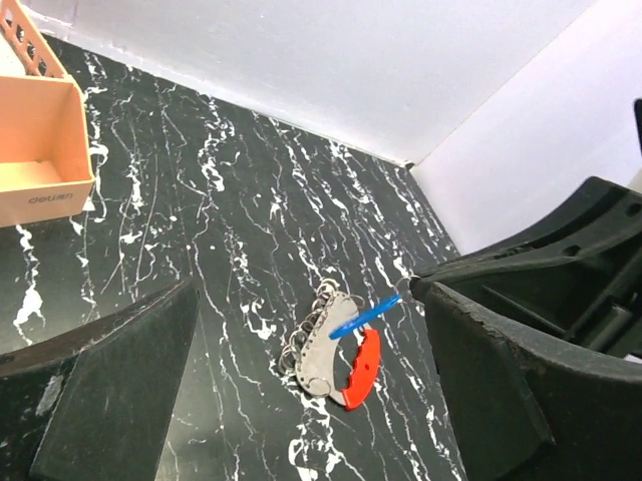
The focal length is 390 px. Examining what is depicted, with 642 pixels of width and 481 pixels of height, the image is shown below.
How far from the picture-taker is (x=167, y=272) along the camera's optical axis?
0.357 m

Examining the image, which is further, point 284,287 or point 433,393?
point 433,393

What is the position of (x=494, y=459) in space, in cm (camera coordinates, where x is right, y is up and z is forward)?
(4.3, -5.1, 9.2)

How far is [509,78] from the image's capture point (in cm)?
82.4

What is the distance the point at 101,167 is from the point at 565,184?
75.2 centimetres

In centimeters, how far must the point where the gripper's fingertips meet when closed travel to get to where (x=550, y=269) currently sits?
13.5

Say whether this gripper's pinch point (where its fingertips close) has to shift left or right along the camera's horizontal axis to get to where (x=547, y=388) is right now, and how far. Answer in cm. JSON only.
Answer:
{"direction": "right", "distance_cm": 4.4}

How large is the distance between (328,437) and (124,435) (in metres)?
0.296

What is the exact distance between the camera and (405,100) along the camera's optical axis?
30.92 inches

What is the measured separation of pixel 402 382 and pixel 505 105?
65.5 centimetres

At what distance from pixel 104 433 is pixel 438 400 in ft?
1.530

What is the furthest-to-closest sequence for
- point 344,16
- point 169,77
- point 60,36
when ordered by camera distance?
1. point 344,16
2. point 169,77
3. point 60,36

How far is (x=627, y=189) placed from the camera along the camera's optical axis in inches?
8.16

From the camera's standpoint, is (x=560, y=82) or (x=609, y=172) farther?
(x=560, y=82)

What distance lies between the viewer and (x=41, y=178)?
33.3cm

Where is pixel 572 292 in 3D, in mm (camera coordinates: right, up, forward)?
(135, -26, 204)

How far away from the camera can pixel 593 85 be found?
70.5 centimetres

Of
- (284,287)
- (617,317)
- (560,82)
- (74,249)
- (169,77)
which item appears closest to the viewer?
(617,317)

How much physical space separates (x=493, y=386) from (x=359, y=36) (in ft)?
2.156

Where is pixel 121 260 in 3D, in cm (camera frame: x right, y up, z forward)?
(-16.5, -1.5, 33.7)

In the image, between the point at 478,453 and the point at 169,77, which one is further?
the point at 169,77

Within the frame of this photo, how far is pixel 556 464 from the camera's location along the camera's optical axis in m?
0.071

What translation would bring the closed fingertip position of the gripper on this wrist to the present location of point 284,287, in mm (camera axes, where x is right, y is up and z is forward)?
(-31, -30, 288)

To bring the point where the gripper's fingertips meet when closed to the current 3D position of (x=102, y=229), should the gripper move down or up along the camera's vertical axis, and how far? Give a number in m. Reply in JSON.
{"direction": "up", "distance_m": 0.030}

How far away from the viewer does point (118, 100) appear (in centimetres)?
45.9

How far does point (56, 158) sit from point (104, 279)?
119 mm

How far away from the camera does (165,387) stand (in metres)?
0.118
